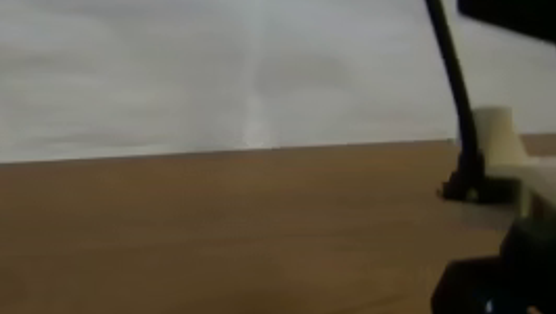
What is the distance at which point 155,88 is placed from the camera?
63.5 centimetres

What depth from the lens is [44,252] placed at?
47.2 cm

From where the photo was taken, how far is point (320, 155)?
0.709 m

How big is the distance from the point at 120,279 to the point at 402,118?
0.398 meters

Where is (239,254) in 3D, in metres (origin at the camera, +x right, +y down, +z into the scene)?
(-0.030, 0.073, 0.507)

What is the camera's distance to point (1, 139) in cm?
59.3

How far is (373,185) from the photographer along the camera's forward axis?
0.655 meters

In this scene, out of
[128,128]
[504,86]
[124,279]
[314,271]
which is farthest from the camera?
[504,86]

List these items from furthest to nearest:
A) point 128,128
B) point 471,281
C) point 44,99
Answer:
point 128,128 > point 44,99 > point 471,281

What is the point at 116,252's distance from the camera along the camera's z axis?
1.595ft

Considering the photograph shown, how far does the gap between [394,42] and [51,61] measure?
33.3 centimetres

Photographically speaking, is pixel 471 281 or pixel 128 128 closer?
pixel 471 281

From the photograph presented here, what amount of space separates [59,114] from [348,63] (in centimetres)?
28.4

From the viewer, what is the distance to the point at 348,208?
60.5cm

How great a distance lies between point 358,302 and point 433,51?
0.346 metres

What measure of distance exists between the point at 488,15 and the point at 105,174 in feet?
1.409

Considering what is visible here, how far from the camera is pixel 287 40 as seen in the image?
66.8 centimetres

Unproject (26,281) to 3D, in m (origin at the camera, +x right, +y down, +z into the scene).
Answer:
(-0.170, 0.084, 0.434)

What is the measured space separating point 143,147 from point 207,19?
0.133m

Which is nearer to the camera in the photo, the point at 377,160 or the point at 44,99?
the point at 44,99

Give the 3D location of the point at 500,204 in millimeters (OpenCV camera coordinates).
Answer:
(94, 22, 320)

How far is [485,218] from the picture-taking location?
61.8 centimetres

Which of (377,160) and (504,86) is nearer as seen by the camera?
(377,160)
